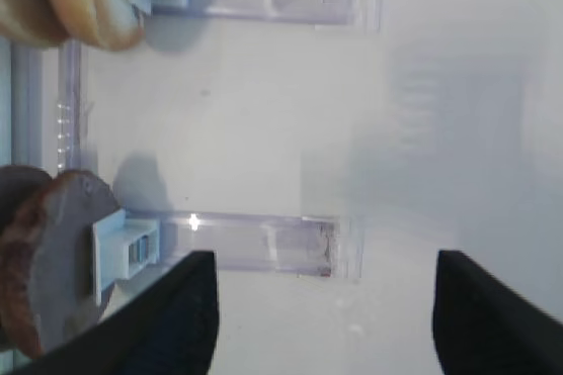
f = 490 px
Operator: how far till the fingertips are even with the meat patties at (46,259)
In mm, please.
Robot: 80
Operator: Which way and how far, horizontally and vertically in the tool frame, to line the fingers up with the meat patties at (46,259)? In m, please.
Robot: left 0.118 / down 0.040
